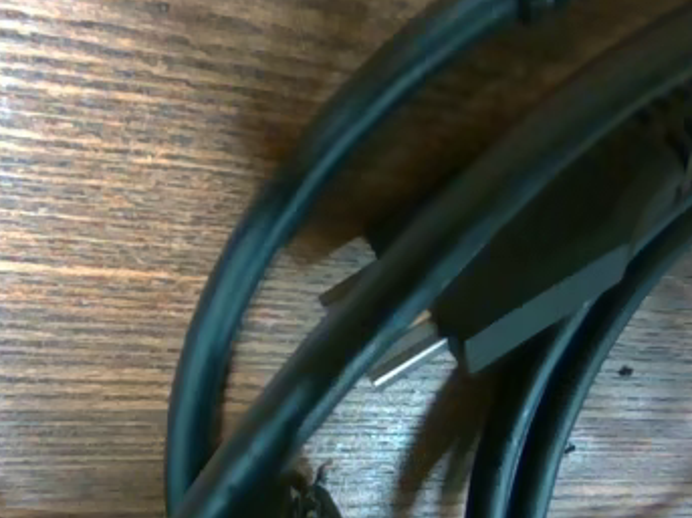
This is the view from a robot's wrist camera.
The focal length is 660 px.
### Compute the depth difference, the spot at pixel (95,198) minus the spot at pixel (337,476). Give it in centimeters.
approximately -2.5 centimeters

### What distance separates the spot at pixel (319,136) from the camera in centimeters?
approximately 7.3 centimeters

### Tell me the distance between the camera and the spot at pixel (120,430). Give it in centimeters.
approximately 8.2 centimeters

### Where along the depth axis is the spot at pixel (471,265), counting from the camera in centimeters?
approximately 7.1 centimeters

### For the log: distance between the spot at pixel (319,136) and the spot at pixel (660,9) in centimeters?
approximately 4.6 centimeters

